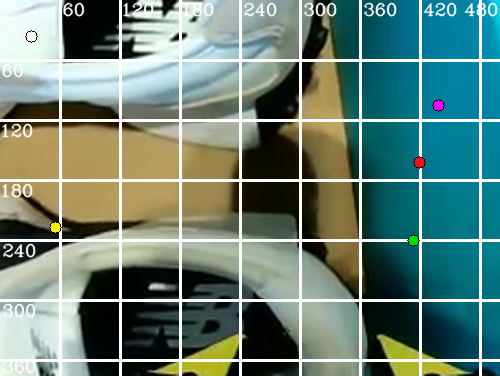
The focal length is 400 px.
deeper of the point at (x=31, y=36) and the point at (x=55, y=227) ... the point at (x=55, y=227)
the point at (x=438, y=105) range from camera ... 116 millimeters
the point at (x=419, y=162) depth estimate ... 135 millimeters
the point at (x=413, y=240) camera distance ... 146 millimeters
